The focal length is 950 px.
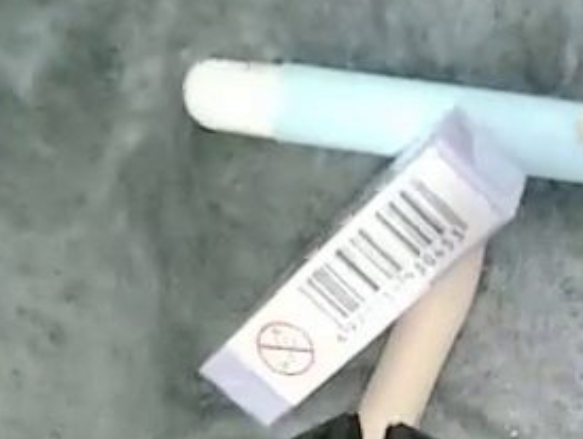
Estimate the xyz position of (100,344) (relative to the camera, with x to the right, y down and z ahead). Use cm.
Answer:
(-3.4, 2.3, 18.0)

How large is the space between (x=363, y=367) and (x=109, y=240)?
5.0cm

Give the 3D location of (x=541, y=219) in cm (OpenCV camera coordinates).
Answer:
(4.2, 0.0, 15.6)

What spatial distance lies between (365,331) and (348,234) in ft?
0.053

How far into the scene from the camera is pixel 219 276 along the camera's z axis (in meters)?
0.171

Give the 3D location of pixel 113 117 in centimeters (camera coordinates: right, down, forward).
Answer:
(-2.9, -1.7, 16.8)

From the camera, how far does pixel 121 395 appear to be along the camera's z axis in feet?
0.595

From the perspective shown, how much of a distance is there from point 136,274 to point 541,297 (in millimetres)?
71

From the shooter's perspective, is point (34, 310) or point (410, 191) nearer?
point (410, 191)

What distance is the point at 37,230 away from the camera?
0.580 feet

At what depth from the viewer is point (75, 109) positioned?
0.170 metres

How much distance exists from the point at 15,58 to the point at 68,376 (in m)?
0.057

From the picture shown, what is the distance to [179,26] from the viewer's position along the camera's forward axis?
162 mm

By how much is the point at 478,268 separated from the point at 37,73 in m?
0.080

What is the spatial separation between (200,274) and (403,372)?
4.0 cm

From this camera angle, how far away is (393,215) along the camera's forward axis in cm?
14.0

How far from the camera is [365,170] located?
6.33 inches

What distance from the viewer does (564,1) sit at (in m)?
0.147

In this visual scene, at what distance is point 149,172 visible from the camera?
169mm
